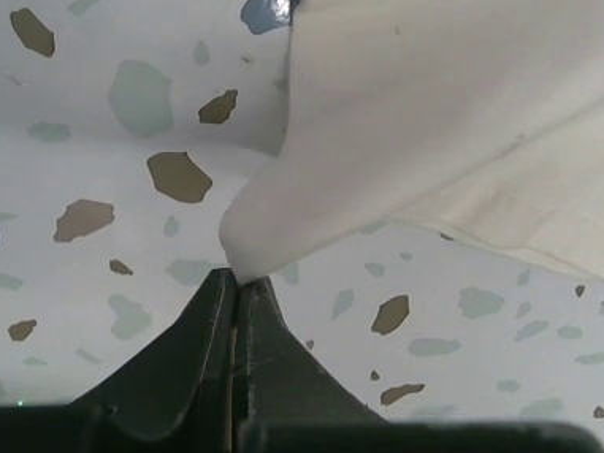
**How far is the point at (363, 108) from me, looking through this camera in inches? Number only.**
7.0

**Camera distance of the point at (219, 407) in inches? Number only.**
2.9

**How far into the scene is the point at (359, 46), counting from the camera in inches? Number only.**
6.6

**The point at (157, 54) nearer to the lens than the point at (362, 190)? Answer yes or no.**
Yes

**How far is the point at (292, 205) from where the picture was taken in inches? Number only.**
7.4

